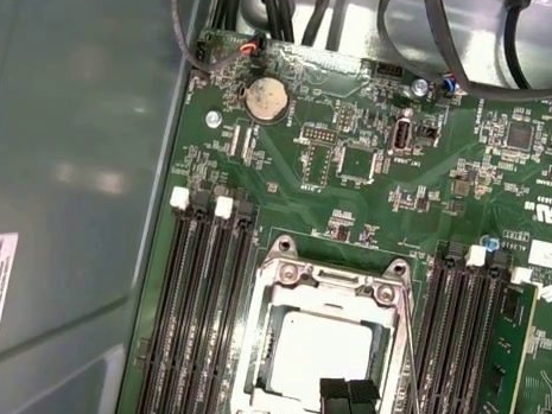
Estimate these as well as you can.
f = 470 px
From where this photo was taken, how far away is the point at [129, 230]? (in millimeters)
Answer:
About 208 mm.
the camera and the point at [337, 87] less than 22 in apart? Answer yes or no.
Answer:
Yes
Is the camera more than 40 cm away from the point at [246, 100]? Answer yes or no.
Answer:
No
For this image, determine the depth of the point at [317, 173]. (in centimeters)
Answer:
It's roughly 22.5 cm from the lens.
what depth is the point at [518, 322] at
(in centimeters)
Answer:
Around 19.2 cm.
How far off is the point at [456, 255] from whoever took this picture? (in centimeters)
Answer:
Somewhere near 20.0 cm.
